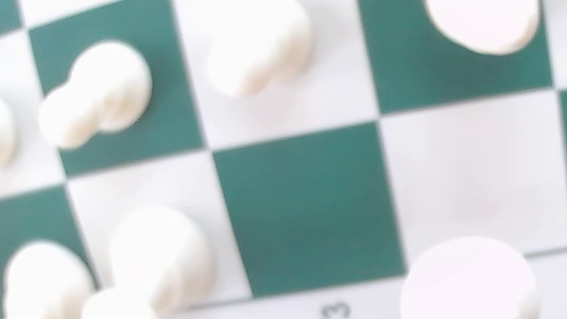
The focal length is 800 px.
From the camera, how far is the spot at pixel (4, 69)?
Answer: 17.4 centimetres from the camera.
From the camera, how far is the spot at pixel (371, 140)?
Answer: 16.8 centimetres from the camera.
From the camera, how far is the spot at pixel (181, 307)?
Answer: 18.9 centimetres from the camera.
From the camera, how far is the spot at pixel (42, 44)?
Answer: 17.1 centimetres from the camera.
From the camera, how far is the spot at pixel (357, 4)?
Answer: 15.9 centimetres from the camera.
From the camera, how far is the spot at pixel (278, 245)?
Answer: 18.0 centimetres from the camera.
